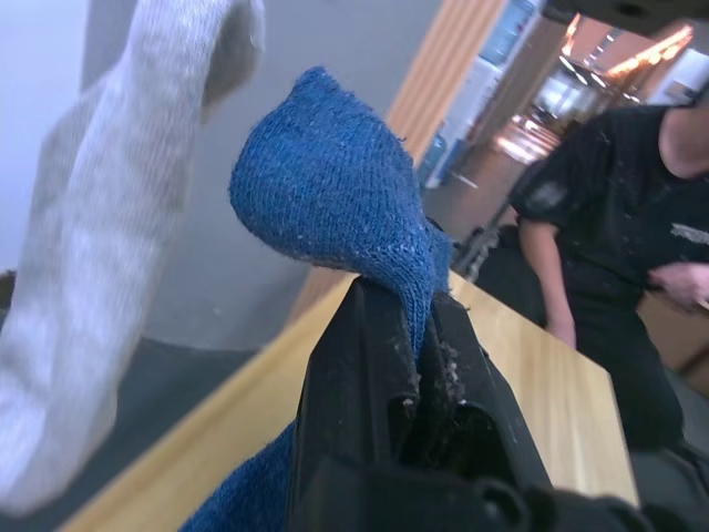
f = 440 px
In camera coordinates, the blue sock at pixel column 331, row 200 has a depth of 8.3 cm.
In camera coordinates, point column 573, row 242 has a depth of 96.0 cm.
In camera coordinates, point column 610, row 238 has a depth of 91.8 cm.
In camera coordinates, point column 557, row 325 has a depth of 89.7 cm.
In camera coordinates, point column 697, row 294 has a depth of 80.2 cm.
